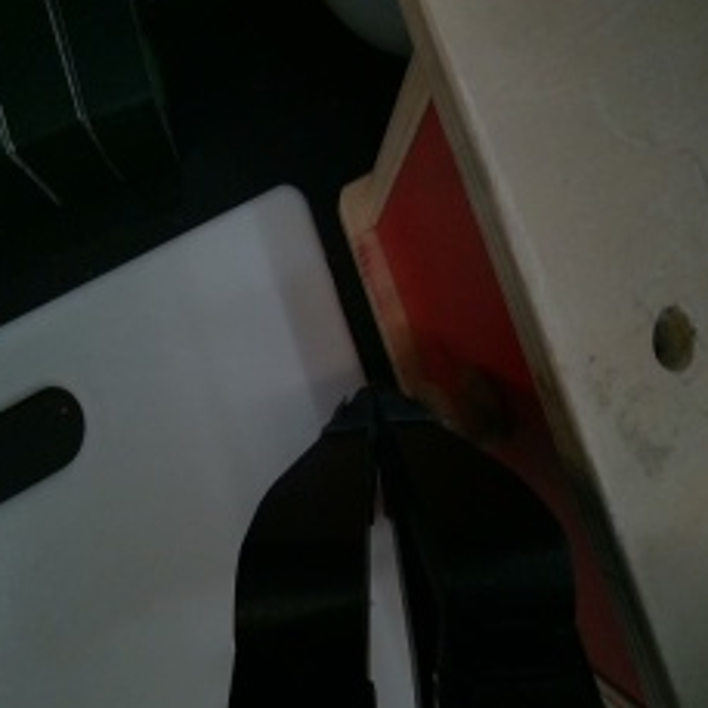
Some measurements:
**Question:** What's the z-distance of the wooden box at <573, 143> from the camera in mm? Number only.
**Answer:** 83

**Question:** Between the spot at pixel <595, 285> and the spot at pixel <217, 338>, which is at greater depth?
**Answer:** spot at pixel <217, 338>

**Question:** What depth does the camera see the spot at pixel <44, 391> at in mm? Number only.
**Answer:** 169

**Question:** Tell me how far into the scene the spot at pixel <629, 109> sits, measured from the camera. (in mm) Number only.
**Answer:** 86

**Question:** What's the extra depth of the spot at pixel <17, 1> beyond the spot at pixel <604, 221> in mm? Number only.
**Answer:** 65

